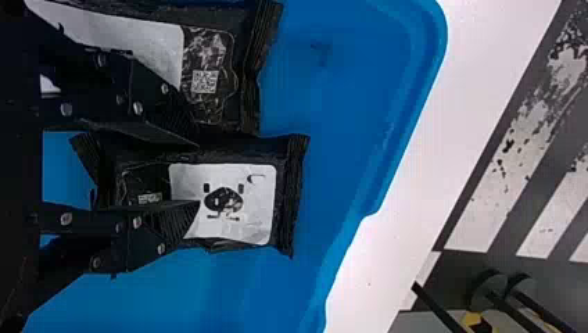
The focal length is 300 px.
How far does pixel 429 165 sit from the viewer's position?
0.29 metres

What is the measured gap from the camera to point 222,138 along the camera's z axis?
187 millimetres

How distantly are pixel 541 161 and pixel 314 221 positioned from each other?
202.1 cm

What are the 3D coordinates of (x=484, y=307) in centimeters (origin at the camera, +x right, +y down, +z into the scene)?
(129.4, 96.6, 201.9)

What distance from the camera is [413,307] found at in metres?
1.78

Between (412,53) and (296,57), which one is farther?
(296,57)

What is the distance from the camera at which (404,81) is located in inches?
6.44

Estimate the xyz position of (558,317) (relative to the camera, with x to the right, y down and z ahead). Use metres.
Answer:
(2.349, 1.353, 2.655)

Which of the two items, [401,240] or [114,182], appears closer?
[114,182]

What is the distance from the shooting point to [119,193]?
0.556ft

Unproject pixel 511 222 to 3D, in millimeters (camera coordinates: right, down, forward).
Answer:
(1314, 348, 1802)

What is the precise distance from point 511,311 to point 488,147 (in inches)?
43.94

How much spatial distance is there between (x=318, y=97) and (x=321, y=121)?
0.02m

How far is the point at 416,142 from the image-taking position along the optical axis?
0.906 feet

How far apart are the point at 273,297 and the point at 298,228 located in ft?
0.21

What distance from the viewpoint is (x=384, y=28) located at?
0.16m

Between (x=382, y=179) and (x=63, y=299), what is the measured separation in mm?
230

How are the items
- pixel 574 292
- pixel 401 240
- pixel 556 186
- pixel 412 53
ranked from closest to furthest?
1. pixel 412 53
2. pixel 401 240
3. pixel 556 186
4. pixel 574 292

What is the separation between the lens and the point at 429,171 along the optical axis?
0.30 metres

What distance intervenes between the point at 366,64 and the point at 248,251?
17.1 cm

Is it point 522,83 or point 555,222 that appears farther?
point 555,222

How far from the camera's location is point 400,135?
0.549 feet

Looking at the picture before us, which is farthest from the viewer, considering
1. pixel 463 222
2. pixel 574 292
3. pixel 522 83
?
pixel 574 292
